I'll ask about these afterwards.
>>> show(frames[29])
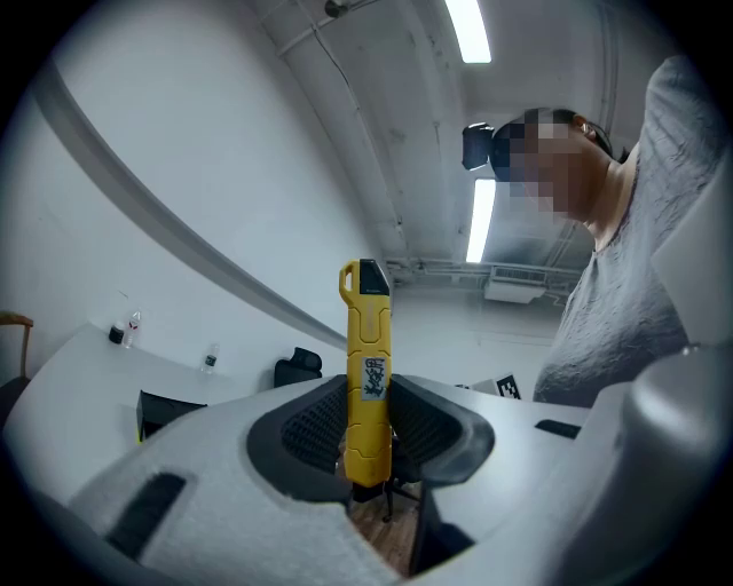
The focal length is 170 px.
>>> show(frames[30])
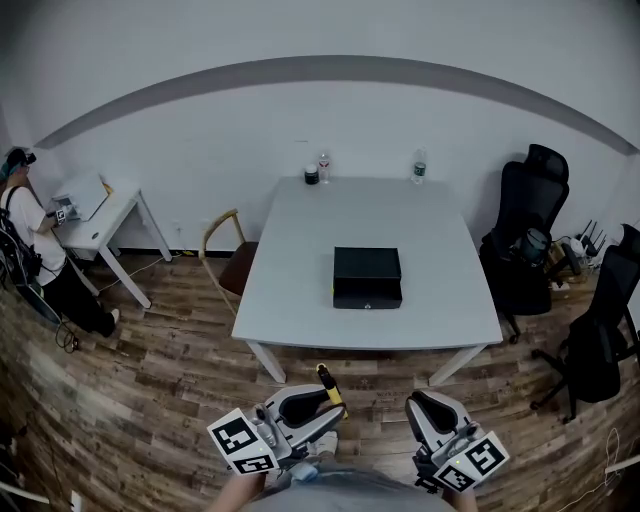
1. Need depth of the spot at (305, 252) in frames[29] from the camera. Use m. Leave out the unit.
1.45
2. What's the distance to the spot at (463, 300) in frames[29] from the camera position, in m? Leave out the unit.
3.19
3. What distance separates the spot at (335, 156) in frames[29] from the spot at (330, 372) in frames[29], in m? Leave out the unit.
2.66
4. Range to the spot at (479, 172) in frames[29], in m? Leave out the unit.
1.55
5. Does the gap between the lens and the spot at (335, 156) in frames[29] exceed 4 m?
nope
